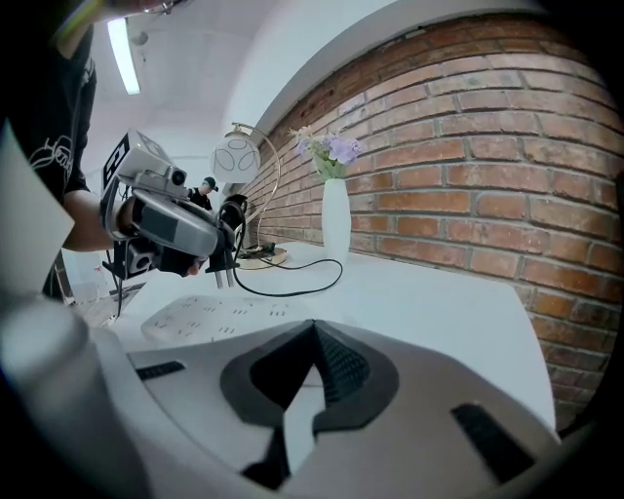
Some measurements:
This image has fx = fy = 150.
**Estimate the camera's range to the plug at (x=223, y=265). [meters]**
roughly 0.115m

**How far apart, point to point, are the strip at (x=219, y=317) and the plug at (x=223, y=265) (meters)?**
roughly 0.119m

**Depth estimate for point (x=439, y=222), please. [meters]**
roughly 0.269m

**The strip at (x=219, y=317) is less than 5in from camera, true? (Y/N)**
N

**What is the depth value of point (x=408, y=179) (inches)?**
roughly 12.1in

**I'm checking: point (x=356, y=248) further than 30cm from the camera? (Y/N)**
Y

